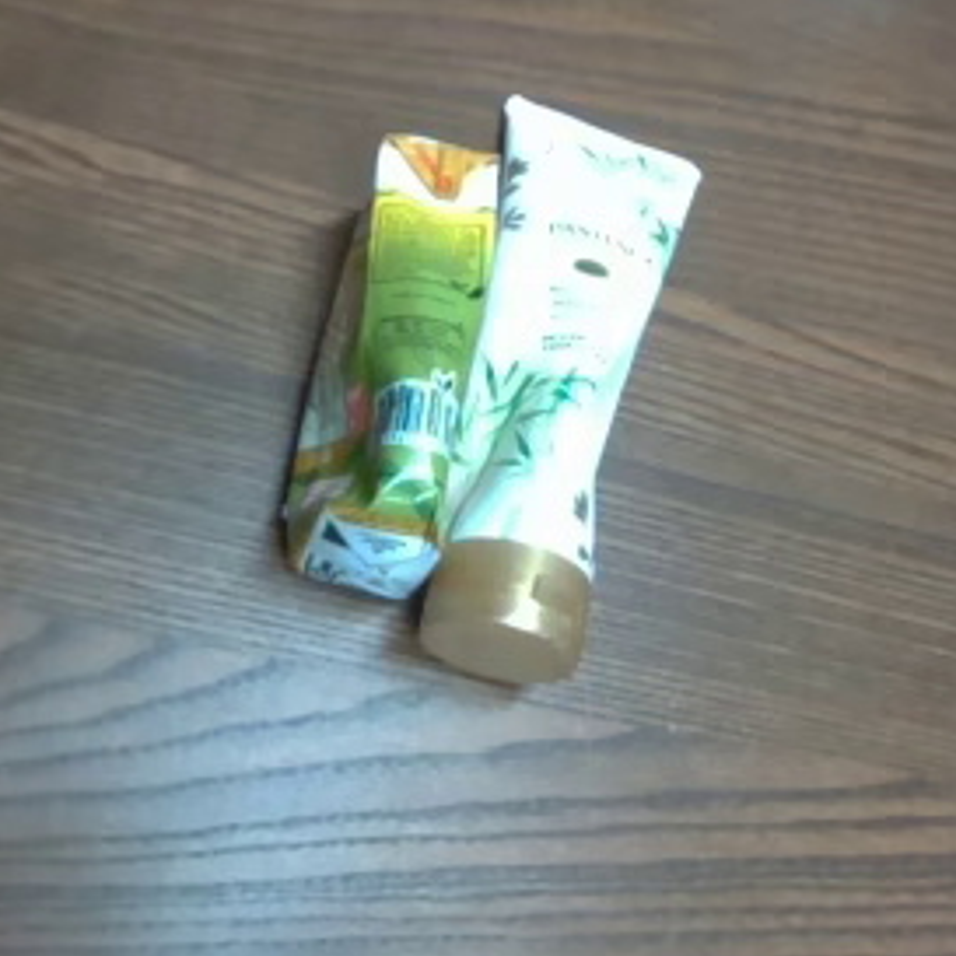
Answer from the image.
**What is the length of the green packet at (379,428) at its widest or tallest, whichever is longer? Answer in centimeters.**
13.9 cm

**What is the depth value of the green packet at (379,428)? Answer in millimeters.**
311 mm

